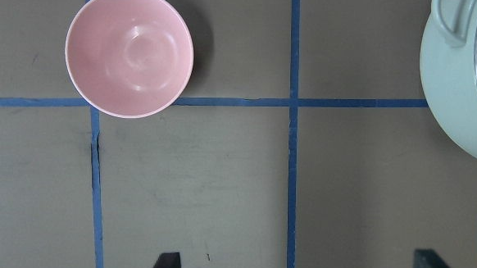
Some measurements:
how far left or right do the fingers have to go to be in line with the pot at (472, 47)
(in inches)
Right by 6.3in
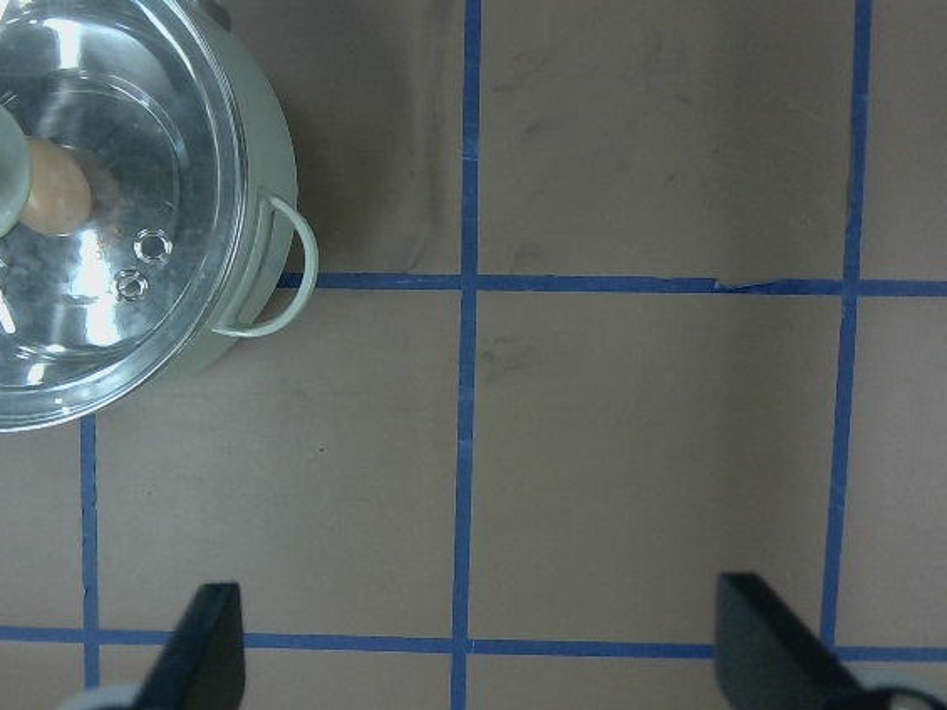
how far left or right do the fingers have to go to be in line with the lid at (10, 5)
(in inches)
Left by 8.8in
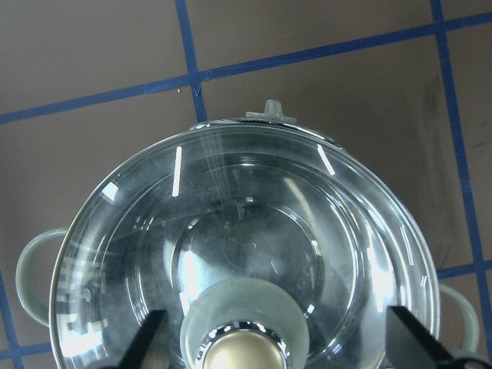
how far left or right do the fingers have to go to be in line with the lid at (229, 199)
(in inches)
Left by 1.1in
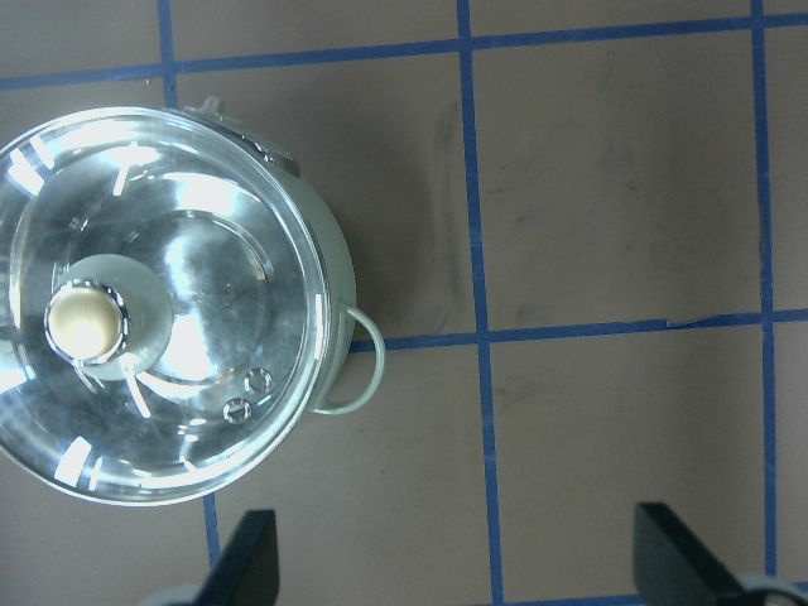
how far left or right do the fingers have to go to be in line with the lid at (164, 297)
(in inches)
Left by 5.9in
